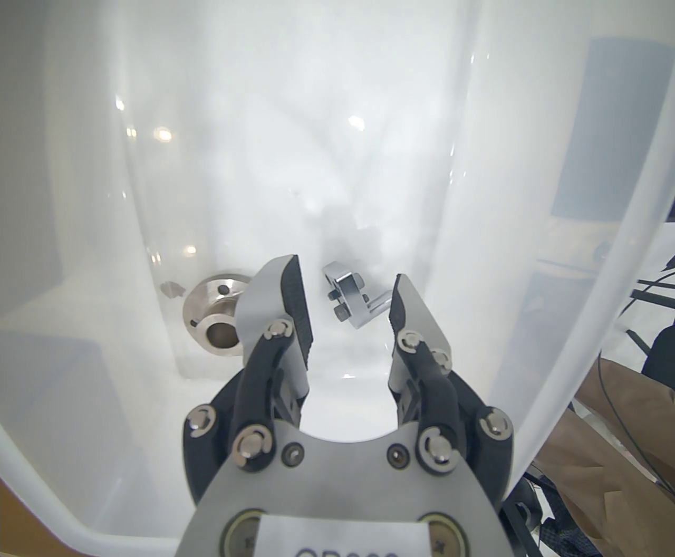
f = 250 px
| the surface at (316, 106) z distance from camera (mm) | 120 |
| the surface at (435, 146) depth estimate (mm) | 133 |
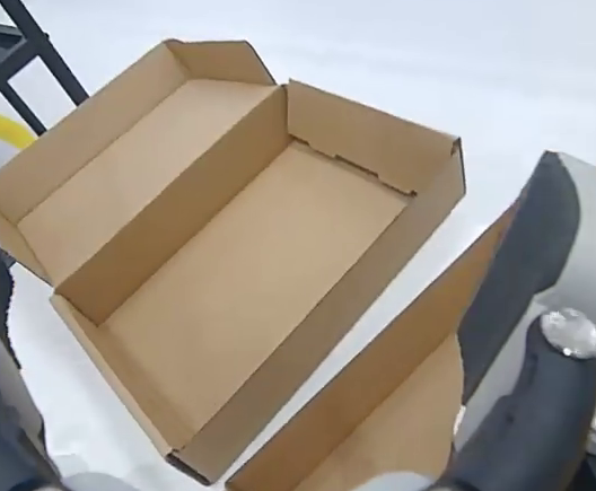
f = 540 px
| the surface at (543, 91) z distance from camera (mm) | 1058 |
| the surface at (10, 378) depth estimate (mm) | 85 |
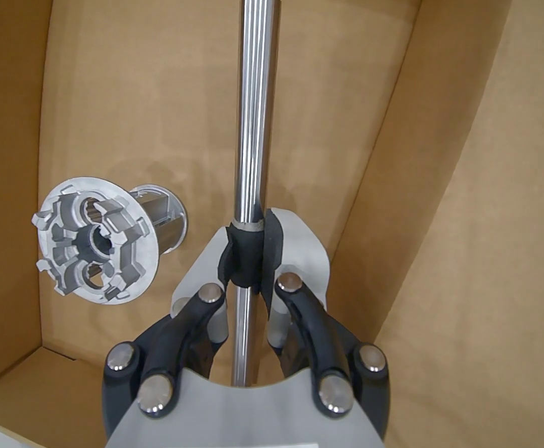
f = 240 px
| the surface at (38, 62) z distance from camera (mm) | 126 |
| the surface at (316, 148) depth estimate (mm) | 135 |
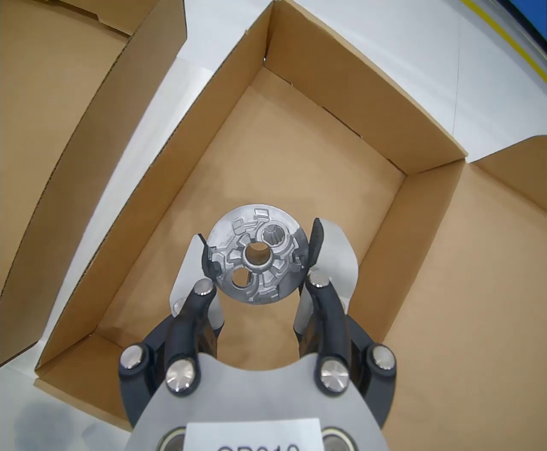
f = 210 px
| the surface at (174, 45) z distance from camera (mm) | 178 |
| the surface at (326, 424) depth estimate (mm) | 48 |
